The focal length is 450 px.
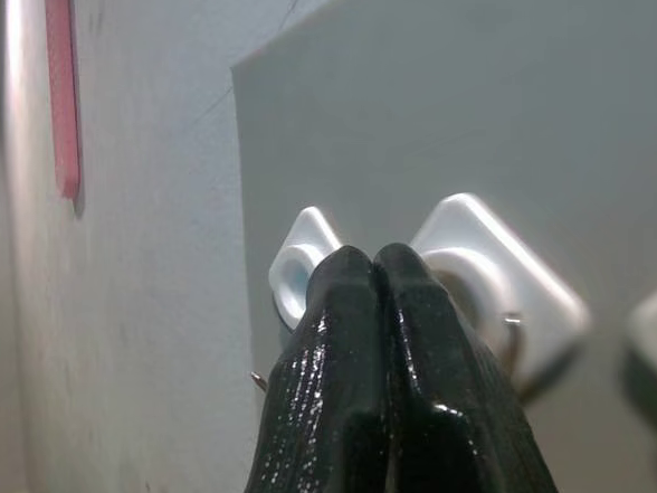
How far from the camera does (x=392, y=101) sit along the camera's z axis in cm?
12.1

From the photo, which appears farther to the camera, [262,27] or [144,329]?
[144,329]

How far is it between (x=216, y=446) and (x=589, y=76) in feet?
0.77

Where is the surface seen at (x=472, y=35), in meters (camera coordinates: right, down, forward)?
(0.032, -0.047, 0.101)

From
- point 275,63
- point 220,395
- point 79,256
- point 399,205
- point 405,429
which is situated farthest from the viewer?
point 79,256

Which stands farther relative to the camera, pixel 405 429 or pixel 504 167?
pixel 504 167

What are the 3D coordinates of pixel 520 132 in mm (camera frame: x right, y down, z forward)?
(39, -23, 93)

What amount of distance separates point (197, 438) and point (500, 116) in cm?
24.5

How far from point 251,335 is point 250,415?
1.47 inches

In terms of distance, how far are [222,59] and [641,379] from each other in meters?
0.20

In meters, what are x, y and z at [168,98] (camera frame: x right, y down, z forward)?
(-0.098, -0.090, 0.278)

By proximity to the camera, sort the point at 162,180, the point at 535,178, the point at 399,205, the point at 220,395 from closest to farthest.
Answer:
the point at 535,178 < the point at 399,205 < the point at 220,395 < the point at 162,180

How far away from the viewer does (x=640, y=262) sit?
0.08m

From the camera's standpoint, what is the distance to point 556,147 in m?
0.09

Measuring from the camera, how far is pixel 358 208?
136mm

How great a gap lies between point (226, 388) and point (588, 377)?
180 millimetres

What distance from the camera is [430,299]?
0.08 m

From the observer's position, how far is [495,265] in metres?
0.10

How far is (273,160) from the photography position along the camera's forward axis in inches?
6.95

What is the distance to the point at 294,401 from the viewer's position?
60 mm

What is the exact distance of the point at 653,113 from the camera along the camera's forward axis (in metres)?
0.07

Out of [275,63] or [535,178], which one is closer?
[535,178]

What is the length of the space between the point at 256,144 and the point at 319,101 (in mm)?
46
